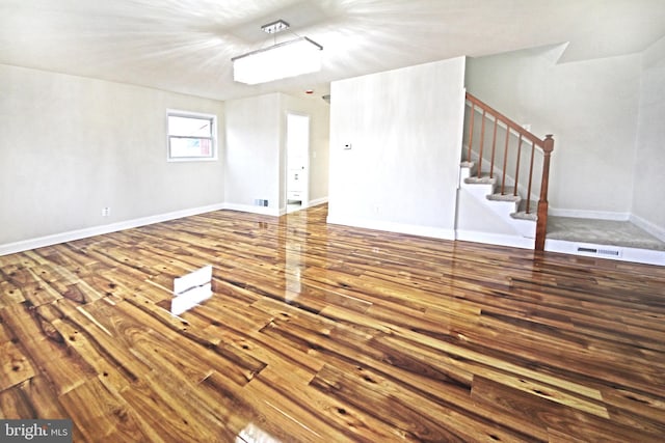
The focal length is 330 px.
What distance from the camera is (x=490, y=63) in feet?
17.2

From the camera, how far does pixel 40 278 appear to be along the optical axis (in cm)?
317

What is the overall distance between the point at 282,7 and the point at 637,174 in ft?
16.4

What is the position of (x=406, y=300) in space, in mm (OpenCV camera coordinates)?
(615, 653, 2719)

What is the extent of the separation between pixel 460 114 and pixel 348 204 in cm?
219

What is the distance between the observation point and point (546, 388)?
5.57 feet

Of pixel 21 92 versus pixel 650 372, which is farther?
pixel 21 92

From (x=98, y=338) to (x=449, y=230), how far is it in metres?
4.11

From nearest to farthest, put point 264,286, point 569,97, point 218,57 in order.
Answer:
point 264,286
point 218,57
point 569,97

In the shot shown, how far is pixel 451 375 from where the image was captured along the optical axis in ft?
5.90

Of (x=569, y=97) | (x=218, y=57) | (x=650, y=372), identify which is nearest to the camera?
(x=650, y=372)

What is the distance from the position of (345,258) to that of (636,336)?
8.21 ft

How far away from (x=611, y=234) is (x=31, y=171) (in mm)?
7239

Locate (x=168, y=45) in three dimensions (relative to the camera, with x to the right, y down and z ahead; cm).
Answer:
(-172, -185, 345)

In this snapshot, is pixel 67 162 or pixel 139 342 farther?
pixel 67 162

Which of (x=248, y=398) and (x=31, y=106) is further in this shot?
(x=31, y=106)

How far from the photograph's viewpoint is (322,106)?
7316 millimetres

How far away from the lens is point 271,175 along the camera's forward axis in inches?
252

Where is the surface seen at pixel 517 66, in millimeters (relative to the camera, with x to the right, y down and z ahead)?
(2847, -2376, 5043)

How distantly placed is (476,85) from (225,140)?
491cm

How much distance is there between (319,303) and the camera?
266 cm

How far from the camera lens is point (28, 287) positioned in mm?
2938

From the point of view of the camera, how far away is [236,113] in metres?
6.72
